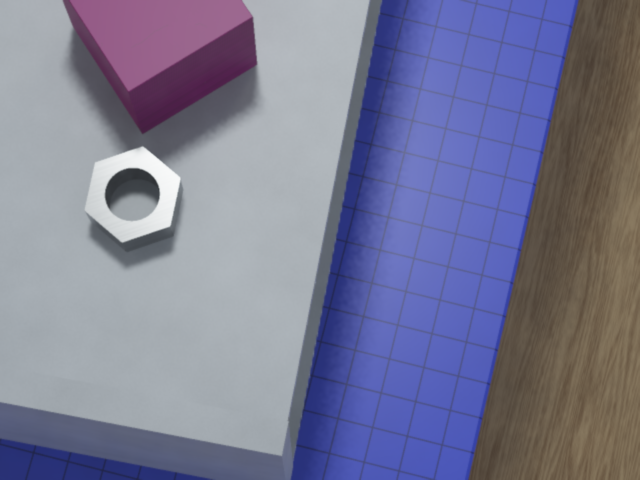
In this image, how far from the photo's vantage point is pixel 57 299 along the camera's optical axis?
2.457 feet

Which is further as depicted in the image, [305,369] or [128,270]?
[305,369]

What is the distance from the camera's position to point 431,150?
0.98 m

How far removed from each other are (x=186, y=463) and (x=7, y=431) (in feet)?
0.33

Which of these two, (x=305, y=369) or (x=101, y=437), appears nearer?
(x=101, y=437)

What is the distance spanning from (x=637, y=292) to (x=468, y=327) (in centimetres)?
80.0

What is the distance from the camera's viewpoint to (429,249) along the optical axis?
3.188ft

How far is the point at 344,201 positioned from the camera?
97.8 centimetres

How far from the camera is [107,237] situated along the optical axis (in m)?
0.76

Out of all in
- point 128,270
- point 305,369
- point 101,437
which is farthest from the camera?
point 305,369

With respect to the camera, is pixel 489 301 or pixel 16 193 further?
pixel 489 301

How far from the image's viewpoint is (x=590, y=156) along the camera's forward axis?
175.7 cm

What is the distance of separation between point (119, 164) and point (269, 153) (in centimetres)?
7.0

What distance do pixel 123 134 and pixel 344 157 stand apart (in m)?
0.23

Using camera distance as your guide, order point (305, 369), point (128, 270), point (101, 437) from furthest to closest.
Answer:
point (305, 369)
point (101, 437)
point (128, 270)

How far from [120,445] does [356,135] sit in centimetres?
25.2

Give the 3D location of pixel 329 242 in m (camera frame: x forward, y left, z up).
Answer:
(0.956, -0.005, -0.001)

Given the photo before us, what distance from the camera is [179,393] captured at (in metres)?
0.74

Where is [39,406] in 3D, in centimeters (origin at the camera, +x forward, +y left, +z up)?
(73.8, 12.4, -7.3)

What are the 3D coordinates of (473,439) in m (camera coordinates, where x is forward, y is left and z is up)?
(0.947, -0.087, -0.113)

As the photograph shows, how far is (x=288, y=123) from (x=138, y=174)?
7.3cm

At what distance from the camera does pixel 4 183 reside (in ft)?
2.50

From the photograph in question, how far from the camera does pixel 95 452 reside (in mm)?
914
